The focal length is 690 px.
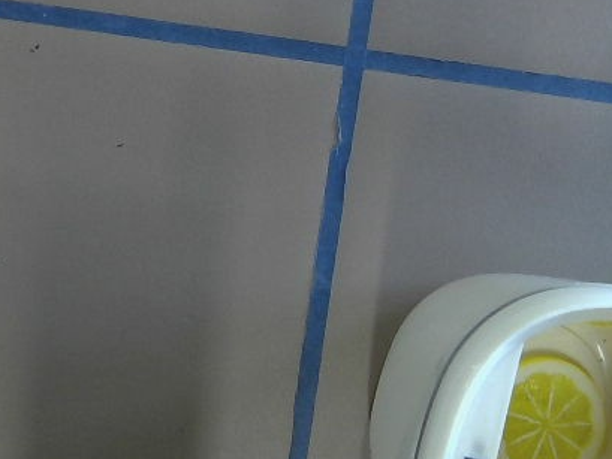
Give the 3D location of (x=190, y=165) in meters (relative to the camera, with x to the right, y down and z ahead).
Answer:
(-0.057, -0.032, 0.342)

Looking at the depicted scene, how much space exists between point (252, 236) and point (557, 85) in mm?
170

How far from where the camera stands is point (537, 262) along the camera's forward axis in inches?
13.78

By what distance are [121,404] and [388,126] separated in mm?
191

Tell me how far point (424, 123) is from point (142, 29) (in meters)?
0.148

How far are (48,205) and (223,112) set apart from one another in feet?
0.324

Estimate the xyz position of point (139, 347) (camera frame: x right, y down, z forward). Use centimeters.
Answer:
(-8.2, 5.9, 34.2)

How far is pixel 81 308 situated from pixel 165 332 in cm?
4.3

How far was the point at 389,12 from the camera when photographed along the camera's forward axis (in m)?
0.345

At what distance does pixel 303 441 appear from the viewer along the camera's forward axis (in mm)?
346

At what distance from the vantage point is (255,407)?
1.130ft

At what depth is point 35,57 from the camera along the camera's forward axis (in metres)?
0.338

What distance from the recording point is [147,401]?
0.342 metres

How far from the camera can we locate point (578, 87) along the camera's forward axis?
350 millimetres

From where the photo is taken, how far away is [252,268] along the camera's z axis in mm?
344

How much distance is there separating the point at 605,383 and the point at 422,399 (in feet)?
0.535

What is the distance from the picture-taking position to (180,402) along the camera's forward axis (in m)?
0.343

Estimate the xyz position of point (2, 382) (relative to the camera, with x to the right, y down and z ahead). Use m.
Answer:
(-0.150, 0.076, 0.339)
